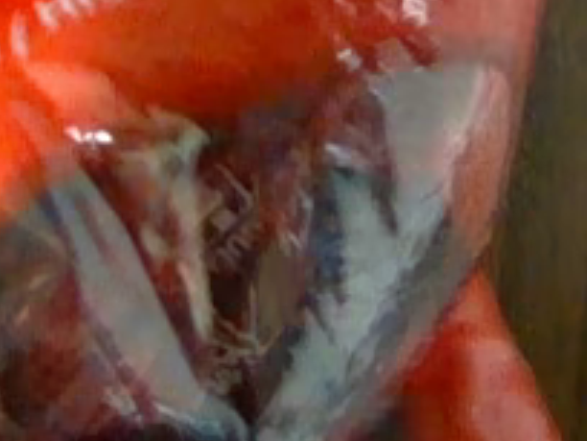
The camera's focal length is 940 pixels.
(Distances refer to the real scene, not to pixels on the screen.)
Input: Tell me the distance between the spot at (320, 425) and the spot at (286, 171).
Output: approximately 2.3cm
Input: Could you work out the distance between the spot at (41, 194) and the spot at (257, 407)?
Output: approximately 2.7cm
Input: the depth at the spot at (320, 425)?
Output: approximately 8.8cm
Input: Judging from the image, how far is the spot at (47, 131) from the spot at (473, 44)?
Output: approximately 4.6cm
